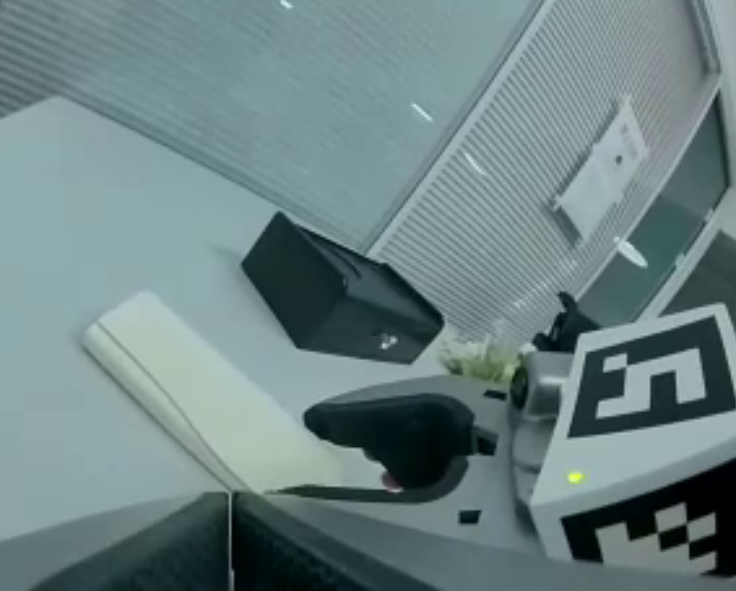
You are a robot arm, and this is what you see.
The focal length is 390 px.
(1) Which is farther from the spot the photo was taken from, the point at [381, 316] or the point at [487, 157]?
Solution: The point at [487, 157].
(2) I'd like the distance from the camera to the point at [16, 553]. (Unit: centimeters)
Solution: 4.4 cm.
(3) quick q: the point at [185, 467] farther from cam than the point at [157, 175]? True or false?
Solution: False.
(4) What distance is the point at [6, 235] from the camera at (centimeters)?
Solution: 20.3 cm.
(5) how far is the point at [6, 235] from the point at [92, 11] in real life
(Unit: centimeters)
Solution: 67.6 cm.
